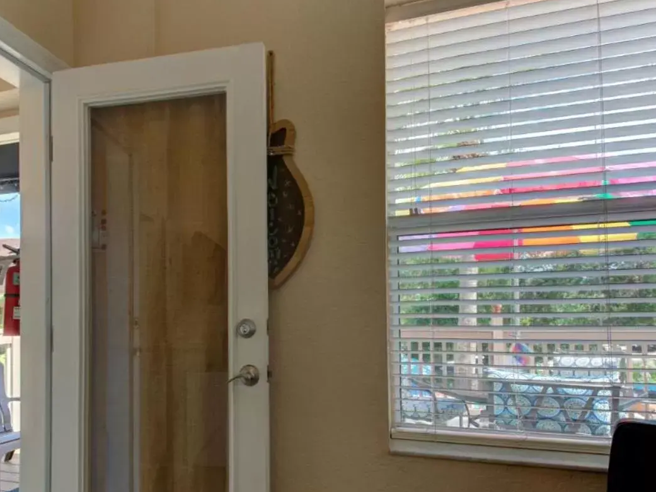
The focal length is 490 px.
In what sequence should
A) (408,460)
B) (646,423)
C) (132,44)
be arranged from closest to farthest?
(646,423), (408,460), (132,44)

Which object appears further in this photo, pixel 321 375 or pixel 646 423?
pixel 321 375

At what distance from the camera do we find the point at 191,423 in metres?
1.69

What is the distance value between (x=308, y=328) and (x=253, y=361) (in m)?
0.24

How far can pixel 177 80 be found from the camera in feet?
5.63

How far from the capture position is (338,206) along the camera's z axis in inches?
68.3

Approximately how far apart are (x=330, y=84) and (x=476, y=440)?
4.22 ft

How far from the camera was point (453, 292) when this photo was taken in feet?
5.62

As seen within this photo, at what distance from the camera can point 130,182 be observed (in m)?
1.82

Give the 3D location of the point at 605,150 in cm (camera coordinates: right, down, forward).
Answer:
(83, -28, 170)

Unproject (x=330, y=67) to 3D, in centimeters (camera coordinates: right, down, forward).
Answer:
(-1, -60, 180)

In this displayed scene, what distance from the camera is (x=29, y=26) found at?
1.69m

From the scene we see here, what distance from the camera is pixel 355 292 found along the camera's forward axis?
1692 mm

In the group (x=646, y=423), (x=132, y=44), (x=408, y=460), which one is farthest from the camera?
(x=132, y=44)

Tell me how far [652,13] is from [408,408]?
141cm

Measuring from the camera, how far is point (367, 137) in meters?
1.75

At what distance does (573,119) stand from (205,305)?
1336mm

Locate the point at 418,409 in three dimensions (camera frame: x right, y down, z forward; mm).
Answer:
(302, 567, 1683)

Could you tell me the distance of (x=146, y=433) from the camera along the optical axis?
66.7 inches

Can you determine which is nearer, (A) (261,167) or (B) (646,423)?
(B) (646,423)

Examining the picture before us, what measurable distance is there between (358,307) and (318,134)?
0.62 meters

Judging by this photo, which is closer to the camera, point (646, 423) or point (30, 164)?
point (646, 423)

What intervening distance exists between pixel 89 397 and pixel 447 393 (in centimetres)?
128
